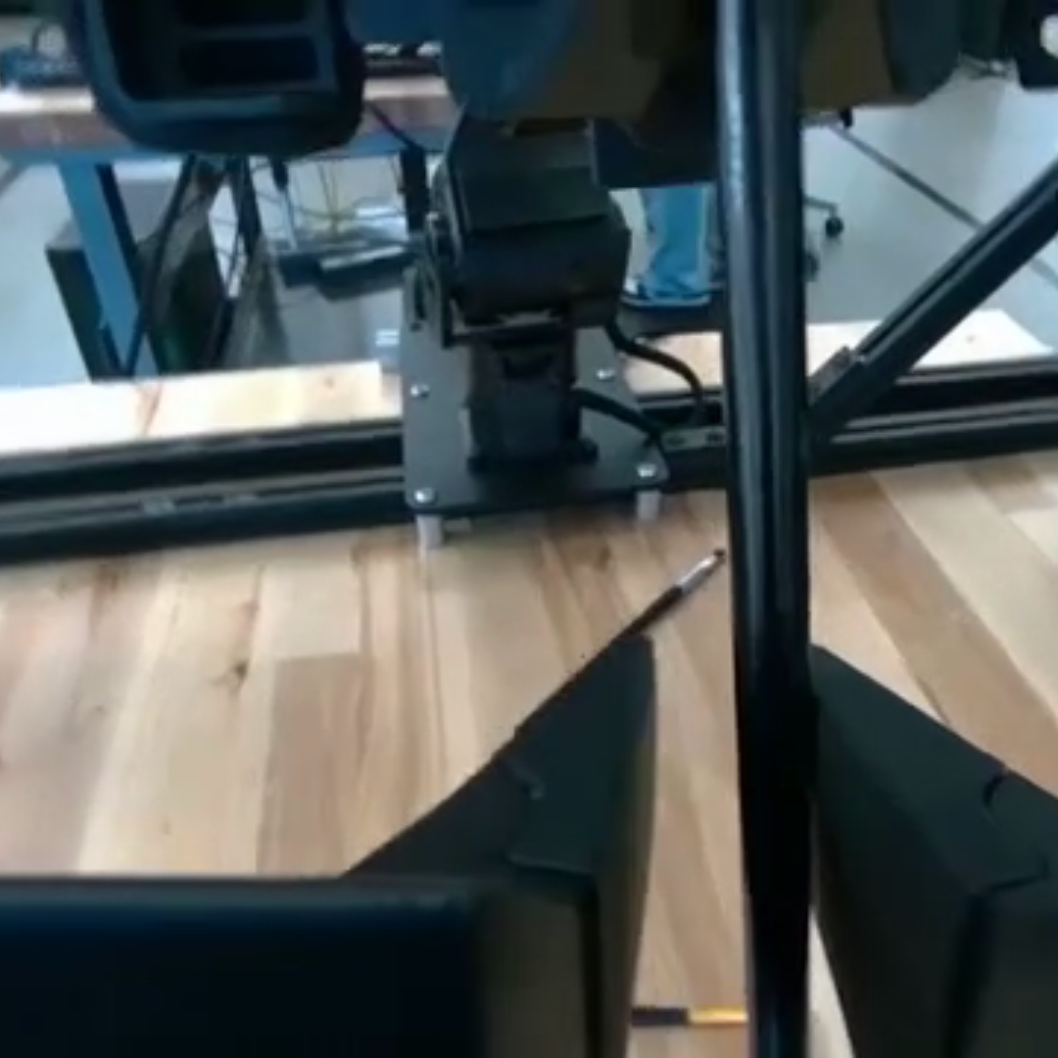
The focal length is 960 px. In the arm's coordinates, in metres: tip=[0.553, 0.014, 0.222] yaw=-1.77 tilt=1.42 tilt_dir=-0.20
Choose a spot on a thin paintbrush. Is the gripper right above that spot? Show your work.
Thin paintbrush: at (665, 601)
Where the gripper would land: (726, 703)
Error right in the image ≈ -0.003 m
Error up in the image ≈ 0.269 m
Image right, in the arm's axes = (cos(yaw), sin(yaw)) = (cos(-1.77), sin(-1.77)) = (-0.198, -0.980)
Image up, in the arm's axes = (-sin(yaw), cos(yaw)) = (0.980, -0.198)
Move = error right × image right + error up × image up = -0.003 × (-0.198, -0.980) + 0.269 × (0.980, -0.198) = (0.264, -0.050) m
Target = tip + move = (0.553, 0.014) + (0.264, -0.050) = (0.817, -0.036) m
Length of the move = √(0.264² + (-0.050)²) = 0.269 m
Lined up (within 0.02 m)? 0.269 ≥ 0.02, so no
